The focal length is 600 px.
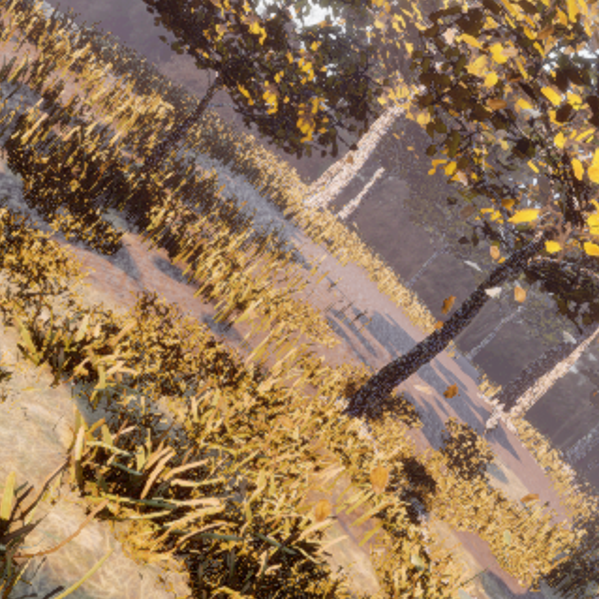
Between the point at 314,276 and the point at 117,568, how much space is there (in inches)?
920

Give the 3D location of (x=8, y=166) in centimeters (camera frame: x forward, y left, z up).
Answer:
(1501, 693, 311)

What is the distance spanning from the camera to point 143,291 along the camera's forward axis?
14121 millimetres

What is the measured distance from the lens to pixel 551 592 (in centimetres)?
1916

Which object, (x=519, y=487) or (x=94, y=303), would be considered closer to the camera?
(x=94, y=303)

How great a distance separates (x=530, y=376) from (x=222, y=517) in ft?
122

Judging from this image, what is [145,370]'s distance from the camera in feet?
37.8

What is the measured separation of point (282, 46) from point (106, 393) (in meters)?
12.4

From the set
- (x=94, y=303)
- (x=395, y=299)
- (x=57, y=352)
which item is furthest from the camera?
(x=395, y=299)

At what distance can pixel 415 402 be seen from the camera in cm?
2576

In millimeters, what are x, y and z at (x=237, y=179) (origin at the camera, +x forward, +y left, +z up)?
(34827, 3406, 6643)

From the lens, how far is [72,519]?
273 inches

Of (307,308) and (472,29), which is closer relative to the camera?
(472,29)

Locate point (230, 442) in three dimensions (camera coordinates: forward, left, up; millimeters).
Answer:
(11965, 1366, -2912)

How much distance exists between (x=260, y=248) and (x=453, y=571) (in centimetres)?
1490

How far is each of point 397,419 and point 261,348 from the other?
7196 mm

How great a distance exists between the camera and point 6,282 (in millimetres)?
10792

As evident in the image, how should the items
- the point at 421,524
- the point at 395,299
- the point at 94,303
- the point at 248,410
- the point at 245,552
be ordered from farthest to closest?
the point at 395,299 > the point at 421,524 > the point at 248,410 > the point at 94,303 > the point at 245,552

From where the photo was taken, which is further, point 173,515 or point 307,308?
point 307,308

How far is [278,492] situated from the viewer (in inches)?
429

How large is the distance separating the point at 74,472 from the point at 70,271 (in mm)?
5863

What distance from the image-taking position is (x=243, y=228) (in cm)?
2507

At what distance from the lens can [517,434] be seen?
1634 inches
